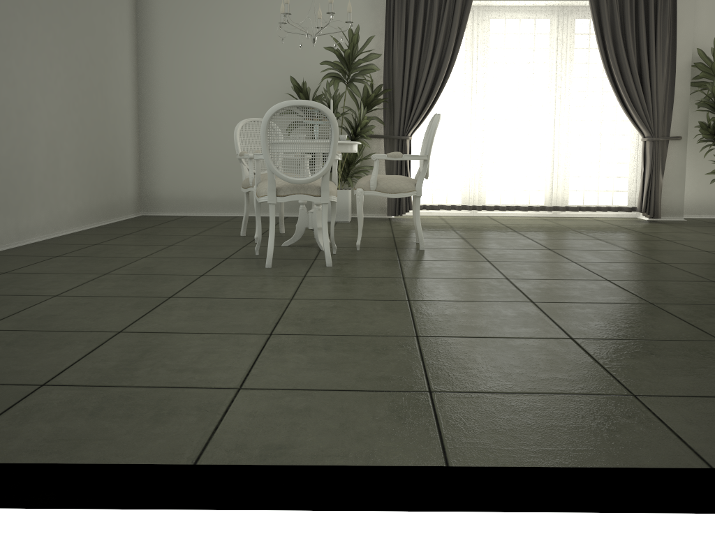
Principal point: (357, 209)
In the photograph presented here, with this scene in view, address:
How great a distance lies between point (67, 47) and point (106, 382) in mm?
4547

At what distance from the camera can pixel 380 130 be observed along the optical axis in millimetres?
7209

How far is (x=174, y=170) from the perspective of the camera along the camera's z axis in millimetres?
7317

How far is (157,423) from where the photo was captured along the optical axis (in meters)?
1.65

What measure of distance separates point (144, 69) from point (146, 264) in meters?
3.94

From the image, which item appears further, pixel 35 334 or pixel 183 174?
pixel 183 174

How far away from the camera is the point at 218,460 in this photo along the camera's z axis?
57.1 inches

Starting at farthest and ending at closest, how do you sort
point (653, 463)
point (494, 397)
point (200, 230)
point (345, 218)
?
point (345, 218) → point (200, 230) → point (494, 397) → point (653, 463)

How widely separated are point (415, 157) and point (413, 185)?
0.23 meters

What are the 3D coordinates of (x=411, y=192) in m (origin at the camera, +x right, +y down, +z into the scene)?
(0.41, -0.13, 4.70)

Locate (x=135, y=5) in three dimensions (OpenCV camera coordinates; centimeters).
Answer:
(-258, -236, 714)

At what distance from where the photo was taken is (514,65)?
7076mm

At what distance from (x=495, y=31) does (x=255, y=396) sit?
19.9 ft

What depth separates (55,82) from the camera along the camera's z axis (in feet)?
17.7

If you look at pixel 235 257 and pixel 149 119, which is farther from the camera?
pixel 149 119

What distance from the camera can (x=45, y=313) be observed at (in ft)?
9.14

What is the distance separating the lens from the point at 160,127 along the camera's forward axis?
728cm

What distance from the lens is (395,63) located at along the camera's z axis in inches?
271

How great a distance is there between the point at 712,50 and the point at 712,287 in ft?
15.9

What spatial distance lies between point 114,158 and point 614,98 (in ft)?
18.3

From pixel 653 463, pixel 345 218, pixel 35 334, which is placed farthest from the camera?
pixel 345 218

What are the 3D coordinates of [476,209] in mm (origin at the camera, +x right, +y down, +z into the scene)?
(1390, -9, 7199)
